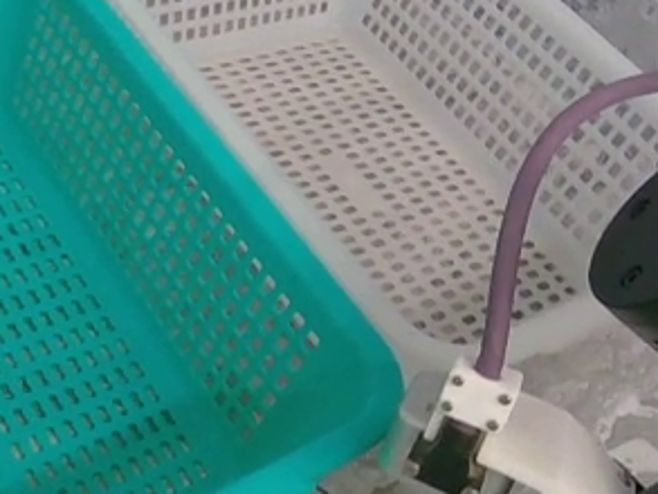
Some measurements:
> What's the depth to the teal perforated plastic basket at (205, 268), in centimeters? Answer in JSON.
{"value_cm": 40.4}
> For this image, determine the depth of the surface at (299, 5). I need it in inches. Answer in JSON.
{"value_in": 25.0}
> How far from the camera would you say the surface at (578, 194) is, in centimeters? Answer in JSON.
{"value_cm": 56.8}
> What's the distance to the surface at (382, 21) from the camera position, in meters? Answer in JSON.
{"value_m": 0.648}
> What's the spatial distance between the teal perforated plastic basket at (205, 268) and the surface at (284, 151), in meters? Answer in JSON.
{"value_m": 0.172}
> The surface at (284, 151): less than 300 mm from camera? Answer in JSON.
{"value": false}
